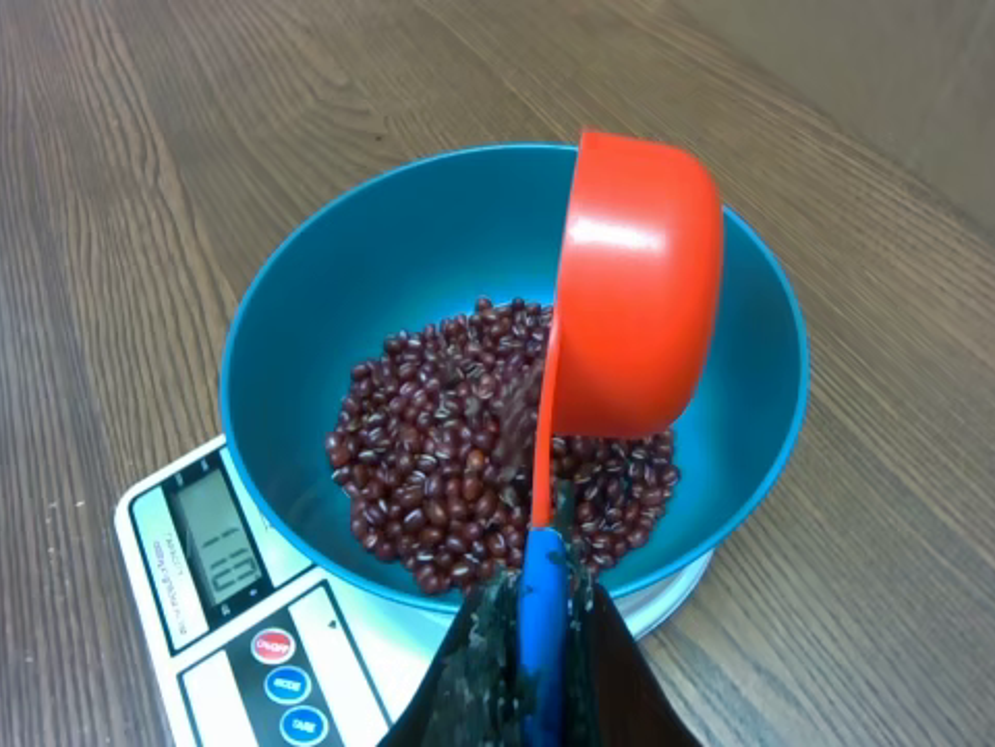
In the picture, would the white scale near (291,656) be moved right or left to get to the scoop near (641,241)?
right

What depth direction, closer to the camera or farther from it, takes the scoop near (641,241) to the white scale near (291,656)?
farther

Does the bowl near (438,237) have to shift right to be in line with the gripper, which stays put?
yes

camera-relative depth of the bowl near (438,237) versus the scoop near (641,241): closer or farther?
farther

